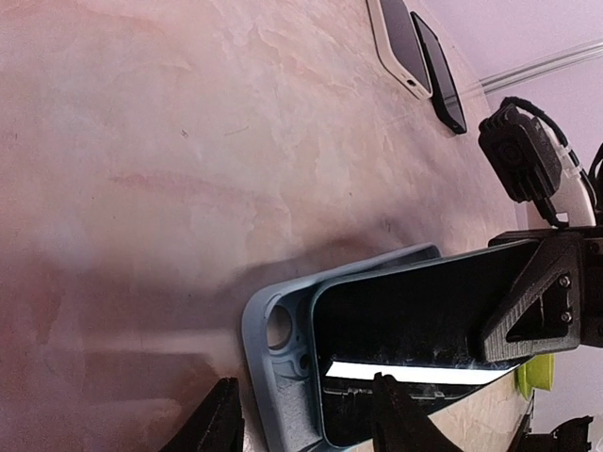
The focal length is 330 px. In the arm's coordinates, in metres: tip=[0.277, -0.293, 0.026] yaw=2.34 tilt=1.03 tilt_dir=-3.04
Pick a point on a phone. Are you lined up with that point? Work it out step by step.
Phone: at (445, 99)
Spot straight below the gripper: (280, 386)
Error right in the image ≈ 0.215 m
Error up in the image ≈ 0.231 m
Image right, in the arm's axes = (cos(yaw), sin(yaw)) = (cos(2.34), sin(2.34)) = (-0.696, 0.718)
Image up, in the arm's axes = (-sin(yaw), cos(yaw)) = (-0.718, -0.696)
Move = error right × image right + error up × image up = 0.215 × (-0.696, 0.718) + 0.231 × (-0.718, -0.696) = (-0.315, -0.006) m
Target = tip + move = (0.277, -0.293) + (-0.315, -0.006) = (-0.038, -0.299) m
Length of the move = √((-0.315)² + (-0.006)²) = 0.315 m
Lined up (within 0.02 m)? 0.315 ≥ 0.02, so no
